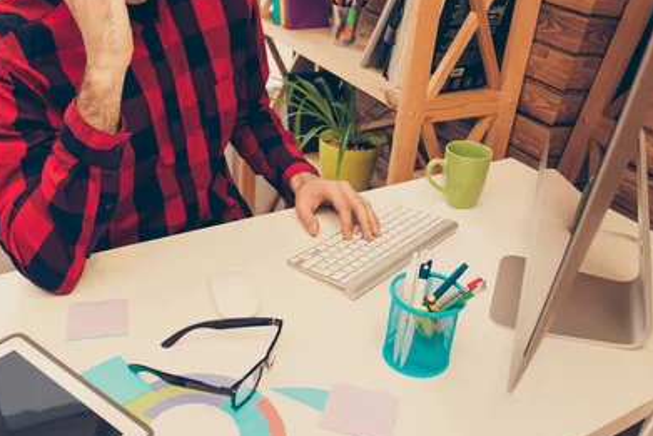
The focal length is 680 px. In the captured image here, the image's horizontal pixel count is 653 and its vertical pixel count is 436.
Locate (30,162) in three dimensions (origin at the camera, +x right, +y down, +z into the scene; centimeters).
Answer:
(-43, -8, 96)

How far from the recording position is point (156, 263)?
1012mm

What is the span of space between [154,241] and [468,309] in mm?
493

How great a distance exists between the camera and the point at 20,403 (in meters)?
0.72

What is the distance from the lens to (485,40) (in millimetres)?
1429

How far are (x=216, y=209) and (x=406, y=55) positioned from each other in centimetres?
49

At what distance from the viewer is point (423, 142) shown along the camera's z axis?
1616 mm

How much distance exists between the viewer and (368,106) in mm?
2128

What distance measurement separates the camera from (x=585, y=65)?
4.48 ft

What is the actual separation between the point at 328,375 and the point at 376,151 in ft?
3.84

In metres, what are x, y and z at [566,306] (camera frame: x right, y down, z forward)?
(0.35, 0.13, 1.01)

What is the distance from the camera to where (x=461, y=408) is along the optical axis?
801 millimetres

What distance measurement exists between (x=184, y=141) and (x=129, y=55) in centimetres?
29

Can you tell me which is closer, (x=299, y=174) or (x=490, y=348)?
(x=490, y=348)

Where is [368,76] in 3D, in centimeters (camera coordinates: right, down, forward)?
(10, -33, 159)

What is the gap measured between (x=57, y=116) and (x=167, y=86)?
200 millimetres

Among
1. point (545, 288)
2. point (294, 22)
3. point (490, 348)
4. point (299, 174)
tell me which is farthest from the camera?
point (294, 22)

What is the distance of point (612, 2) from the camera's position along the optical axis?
1290 millimetres

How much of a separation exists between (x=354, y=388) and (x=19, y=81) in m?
0.65

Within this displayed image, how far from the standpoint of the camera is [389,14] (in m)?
1.57

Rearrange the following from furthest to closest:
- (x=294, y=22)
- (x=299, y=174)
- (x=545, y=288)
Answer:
(x=294, y=22), (x=299, y=174), (x=545, y=288)

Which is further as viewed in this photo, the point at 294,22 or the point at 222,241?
the point at 294,22

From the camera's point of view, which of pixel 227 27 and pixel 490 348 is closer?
pixel 490 348
